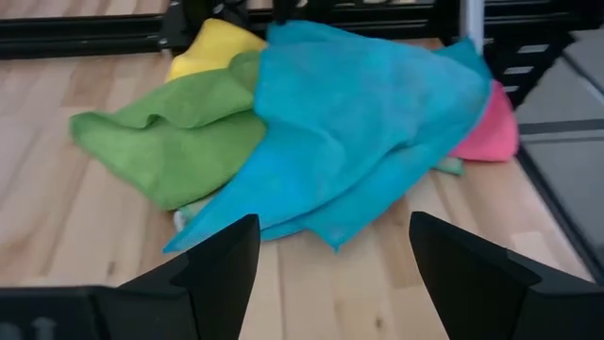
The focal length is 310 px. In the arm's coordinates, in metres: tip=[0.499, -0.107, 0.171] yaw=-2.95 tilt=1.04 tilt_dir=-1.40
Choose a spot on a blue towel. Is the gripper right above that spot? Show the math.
Blue towel: pixel (370, 104)
Where the gripper would land: (311, 333)
Offset right in the image ≈ 0.061 m
Offset up in the image ≈ 0.202 m
Image right, in the arm's axes = (cos(yaw), sin(yaw)) = (cos(-2.95), sin(-2.95)) = (-0.982, -0.190)
Image up, in the arm's axes = (-sin(yaw), cos(yaw)) = (0.190, -0.982)
Move = offset right × image right + offset up × image up = 0.061 × (-0.982, -0.190) + 0.202 × (0.190, -0.982) = (-0.022, -0.210) m
New position = tip + move = (0.499, -0.107) + (-0.022, -0.210) = (0.477, -0.317) m
Distance to move = √((-0.022)² + (-0.210)²) = 0.211 m
Lined up (within 0.02 m)? 0.211 ≥ 0.02, so no
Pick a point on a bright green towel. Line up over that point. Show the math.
Bright green towel: pixel (175, 143)
Where the gripper would land: (311, 333)
Offset right in the image ≈ -0.137 m
Offset up in the image ≈ 0.164 m
Image right, in the arm's axes = (cos(yaw), sin(yaw)) = (cos(-2.95), sin(-2.95)) = (-0.982, -0.190)
Image up, in the arm's axes = (-sin(yaw), cos(yaw)) = (0.190, -0.982)
Move = offset right × image right + offset up × image up = -0.137 × (-0.982, -0.190) + 0.164 × (0.190, -0.982) = (0.166, -0.135) m
New position = tip + move = (0.499, -0.107) + (0.166, -0.135) = (0.665, -0.242) m
Distance to move = √(0.166² + (-0.135)²) = 0.214 m
Lined up to begin with (within 0.02 m)? 0.214 ≥ 0.02, so no
